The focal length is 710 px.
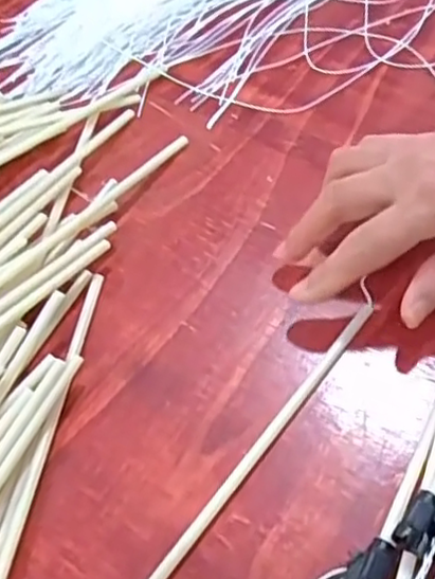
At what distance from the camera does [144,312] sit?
0.39 metres

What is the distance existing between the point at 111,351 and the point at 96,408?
32 millimetres

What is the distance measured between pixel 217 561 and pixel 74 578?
0.06 metres

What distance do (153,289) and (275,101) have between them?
0.515ft

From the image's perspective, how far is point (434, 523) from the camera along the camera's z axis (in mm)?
288

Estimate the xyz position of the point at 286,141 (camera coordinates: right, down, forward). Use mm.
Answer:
(44, -94, 440)

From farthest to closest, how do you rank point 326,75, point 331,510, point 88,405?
point 326,75 > point 88,405 > point 331,510

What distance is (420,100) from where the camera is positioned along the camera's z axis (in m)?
0.44

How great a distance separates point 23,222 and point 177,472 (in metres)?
0.16

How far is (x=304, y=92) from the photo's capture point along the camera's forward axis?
46.1cm

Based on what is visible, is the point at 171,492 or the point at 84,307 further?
the point at 84,307

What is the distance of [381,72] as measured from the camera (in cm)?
45.6

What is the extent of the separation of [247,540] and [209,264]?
0.485ft

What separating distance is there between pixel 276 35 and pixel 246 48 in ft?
0.09

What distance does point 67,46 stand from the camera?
494 millimetres

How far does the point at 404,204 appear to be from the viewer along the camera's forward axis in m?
0.32

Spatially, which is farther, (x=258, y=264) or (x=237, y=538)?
(x=258, y=264)

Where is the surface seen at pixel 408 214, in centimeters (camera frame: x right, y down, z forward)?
(8.7, -3.4, 31.3)

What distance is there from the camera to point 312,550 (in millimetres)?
317

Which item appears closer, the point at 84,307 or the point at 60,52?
the point at 84,307

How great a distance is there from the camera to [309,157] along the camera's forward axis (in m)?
0.43

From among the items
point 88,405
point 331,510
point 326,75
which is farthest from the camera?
point 326,75

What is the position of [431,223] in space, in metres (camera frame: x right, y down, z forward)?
(0.097, -0.030, 0.311)
